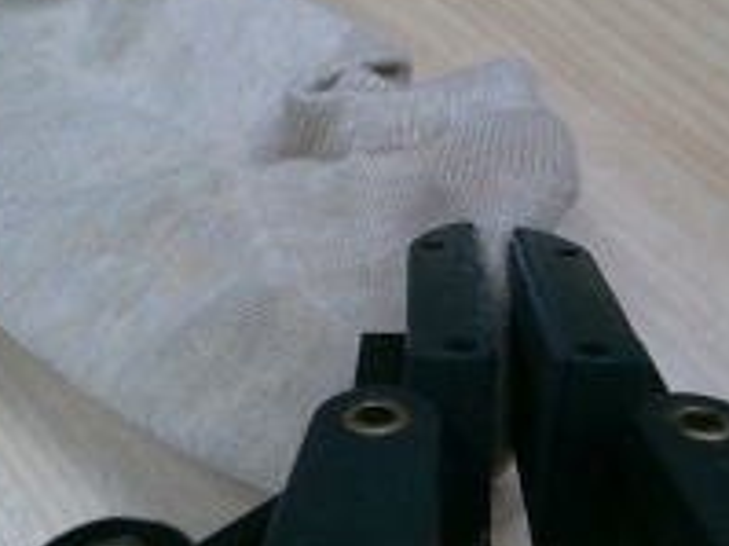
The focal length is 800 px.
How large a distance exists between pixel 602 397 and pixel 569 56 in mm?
119

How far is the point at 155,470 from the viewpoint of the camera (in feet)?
0.412

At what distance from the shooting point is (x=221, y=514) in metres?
0.110

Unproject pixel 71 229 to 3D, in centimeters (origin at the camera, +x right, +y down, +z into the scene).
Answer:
(-4.6, -0.7, 13.1)

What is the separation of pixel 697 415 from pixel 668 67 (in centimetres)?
12.2

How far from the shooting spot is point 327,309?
0.110m

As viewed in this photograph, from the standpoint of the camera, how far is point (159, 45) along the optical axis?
165 millimetres

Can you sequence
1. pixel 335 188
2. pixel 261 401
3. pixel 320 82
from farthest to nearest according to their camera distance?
1. pixel 320 82
2. pixel 335 188
3. pixel 261 401

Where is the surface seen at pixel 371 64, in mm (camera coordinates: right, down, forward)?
(2, -40, 154)

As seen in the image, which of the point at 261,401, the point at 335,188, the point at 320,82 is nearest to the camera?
the point at 261,401

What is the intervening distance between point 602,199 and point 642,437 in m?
0.093

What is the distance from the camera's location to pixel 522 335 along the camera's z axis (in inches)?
3.51

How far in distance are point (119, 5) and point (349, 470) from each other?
13.7cm

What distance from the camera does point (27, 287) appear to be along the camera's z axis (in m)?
0.125

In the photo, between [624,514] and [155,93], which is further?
[155,93]

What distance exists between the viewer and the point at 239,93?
0.503 feet

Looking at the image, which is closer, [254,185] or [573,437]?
[573,437]

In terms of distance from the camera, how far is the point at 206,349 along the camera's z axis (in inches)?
4.33

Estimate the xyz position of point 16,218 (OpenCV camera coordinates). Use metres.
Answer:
(-0.056, -0.009, 0.135)

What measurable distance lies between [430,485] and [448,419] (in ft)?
0.048

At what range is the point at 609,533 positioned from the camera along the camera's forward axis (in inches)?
2.98

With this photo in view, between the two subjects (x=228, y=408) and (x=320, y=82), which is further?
(x=320, y=82)

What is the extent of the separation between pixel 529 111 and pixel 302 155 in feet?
0.125
